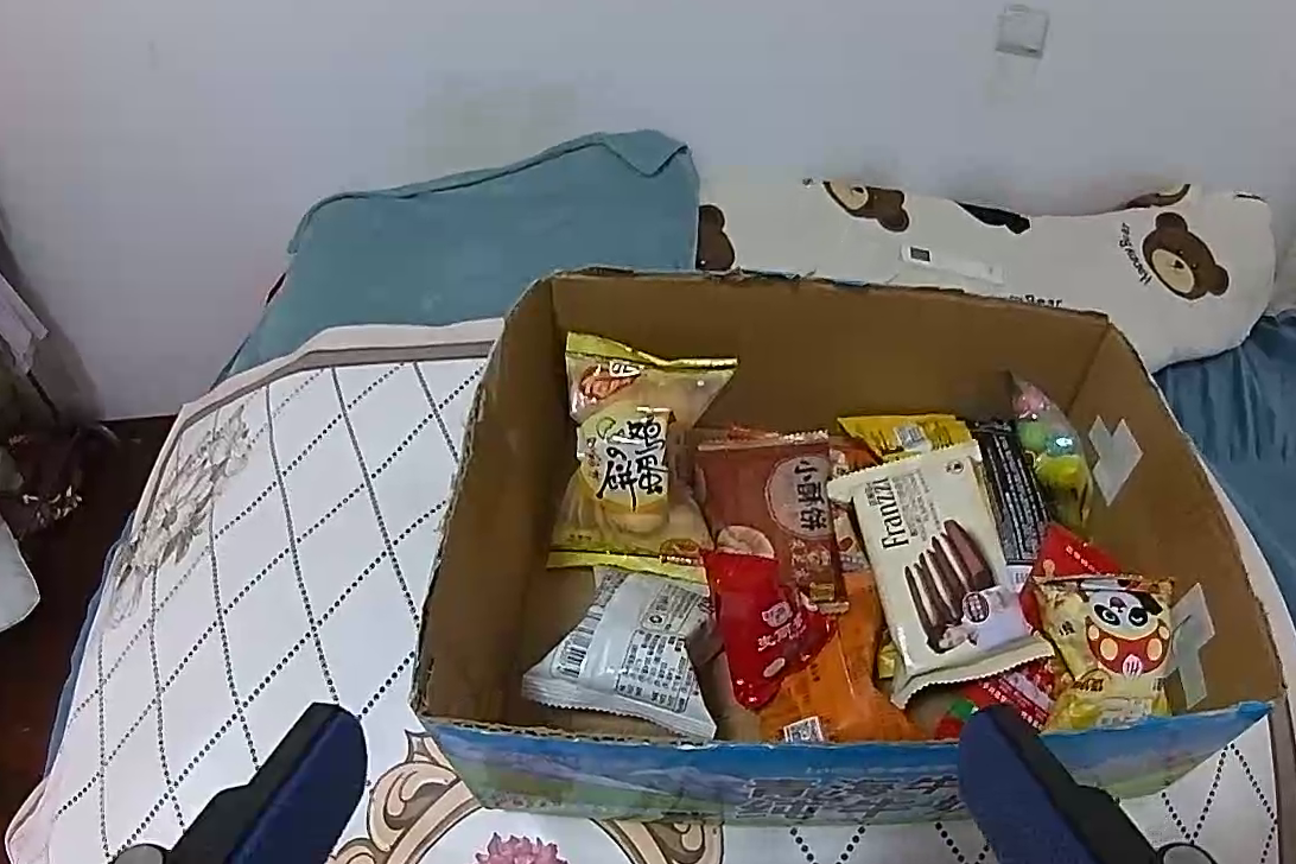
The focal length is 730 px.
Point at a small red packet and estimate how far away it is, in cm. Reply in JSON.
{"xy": [774, 630], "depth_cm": 29.8}
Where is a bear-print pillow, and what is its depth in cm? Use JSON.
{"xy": [1176, 266], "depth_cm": 89.0}
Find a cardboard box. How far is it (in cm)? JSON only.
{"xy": [820, 351], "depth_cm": 39.2}
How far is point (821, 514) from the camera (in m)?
0.341
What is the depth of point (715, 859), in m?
0.294
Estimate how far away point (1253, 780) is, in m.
0.279
